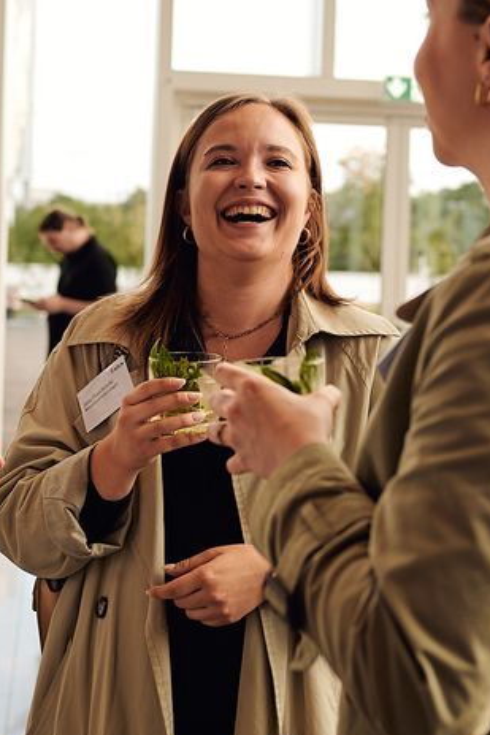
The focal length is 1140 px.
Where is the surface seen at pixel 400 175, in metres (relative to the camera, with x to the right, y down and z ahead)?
(1.15, -1.42, 8.44)

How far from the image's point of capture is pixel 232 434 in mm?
1108

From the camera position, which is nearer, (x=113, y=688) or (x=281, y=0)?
(x=113, y=688)

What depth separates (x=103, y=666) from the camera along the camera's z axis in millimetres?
1754

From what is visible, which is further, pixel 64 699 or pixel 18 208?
pixel 18 208

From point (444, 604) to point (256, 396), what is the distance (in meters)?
0.28

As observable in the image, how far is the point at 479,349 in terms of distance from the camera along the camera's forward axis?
35.5 inches

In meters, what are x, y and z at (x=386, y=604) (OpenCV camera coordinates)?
(0.11, 0.19, 0.90)

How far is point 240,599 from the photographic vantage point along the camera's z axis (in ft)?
5.58

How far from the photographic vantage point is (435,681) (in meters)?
0.88

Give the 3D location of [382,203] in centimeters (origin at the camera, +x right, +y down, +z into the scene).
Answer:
(102, -121, 846)

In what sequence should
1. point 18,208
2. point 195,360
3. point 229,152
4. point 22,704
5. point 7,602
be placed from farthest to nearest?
point 18,208
point 7,602
point 22,704
point 229,152
point 195,360

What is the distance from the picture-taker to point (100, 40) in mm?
8024

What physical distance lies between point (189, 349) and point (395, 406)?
0.98 meters

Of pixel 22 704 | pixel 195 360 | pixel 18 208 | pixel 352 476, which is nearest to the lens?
pixel 352 476

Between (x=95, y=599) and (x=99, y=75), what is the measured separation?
6.72 metres

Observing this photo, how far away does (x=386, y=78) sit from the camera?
8284mm

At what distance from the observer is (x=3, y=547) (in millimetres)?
1904

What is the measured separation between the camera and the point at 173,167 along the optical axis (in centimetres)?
211

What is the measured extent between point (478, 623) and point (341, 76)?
306 inches

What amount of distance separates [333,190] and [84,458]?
6.88 m

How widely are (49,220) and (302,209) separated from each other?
19.7 feet
